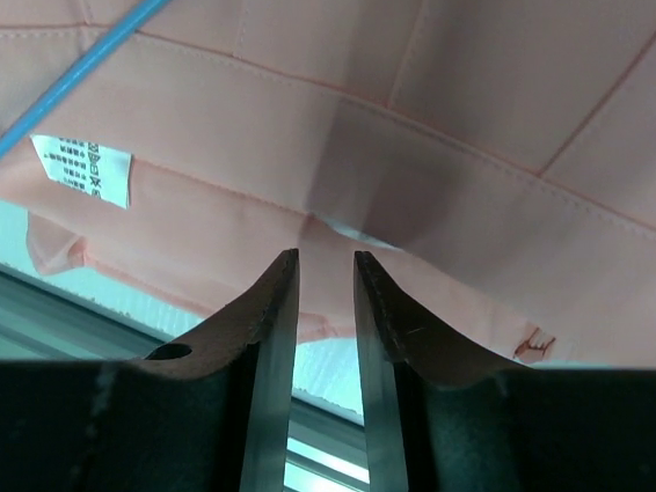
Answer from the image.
Which is further into the scene, the surface at (x=252, y=259) or the surface at (x=626, y=262)?
A) the surface at (x=252, y=259)
B) the surface at (x=626, y=262)
Answer: A) the surface at (x=252, y=259)
depth of the surface at (x=650, y=126)
A) 31 millimetres
B) 61 millimetres
C) 123 millimetres
Answer: C) 123 millimetres
Compute the depth of the surface at (x=610, y=353) in camera coordinates.
A) 107 millimetres
B) 163 millimetres
Answer: B) 163 millimetres
Looking at this photo, is the surface at (x=536, y=120) farther from the camera than the surface at (x=568, y=357)?
A) Yes
B) No
Answer: B) No
Based on this photo, what's the distance between the surface at (x=252, y=259) and the surface at (x=650, y=126)?
A) 276 millimetres
B) 65 millimetres
C) 134 millimetres
D) 568 millimetres
Answer: C) 134 millimetres
What is the distance between the camera and the surface at (x=133, y=248)?
A) 112 millimetres
B) 332 millimetres
C) 573 millimetres
D) 193 millimetres
Answer: D) 193 millimetres
